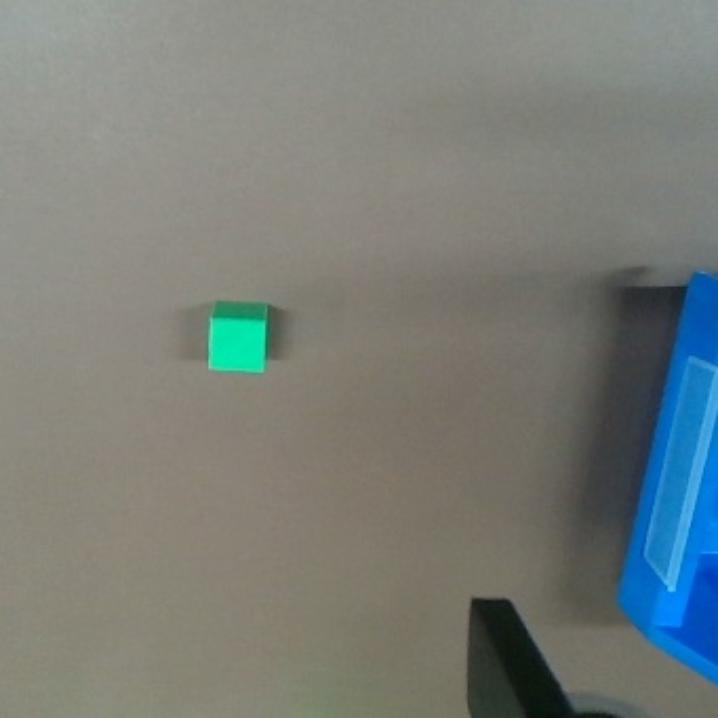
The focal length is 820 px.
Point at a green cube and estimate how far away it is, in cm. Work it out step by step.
Pixel: (236, 323)
Edge pixels: (236, 371), (240, 304)
Size in pixels = sqrt((240 - 236)^2 + (371 - 304)^2) = 67 px
Real size ≈ 4.3 cm
Depth = focal length * real size / size in pixels = 820 * 4.3 / 67 = 52.6 cm
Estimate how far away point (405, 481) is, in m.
0.569
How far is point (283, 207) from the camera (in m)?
0.504
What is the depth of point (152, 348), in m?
0.538
